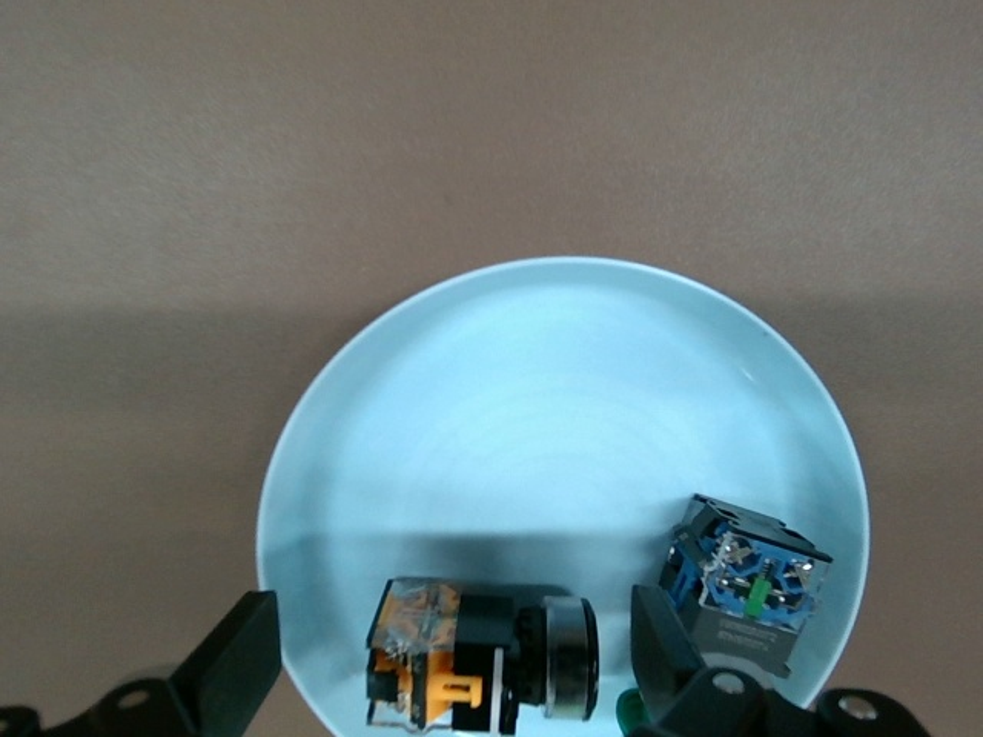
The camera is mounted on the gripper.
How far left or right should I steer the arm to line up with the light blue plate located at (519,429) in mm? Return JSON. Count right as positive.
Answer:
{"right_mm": 18}
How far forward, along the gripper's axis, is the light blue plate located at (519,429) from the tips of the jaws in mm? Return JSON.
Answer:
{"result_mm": 30}
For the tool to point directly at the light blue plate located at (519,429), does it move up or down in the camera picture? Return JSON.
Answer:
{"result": "up"}
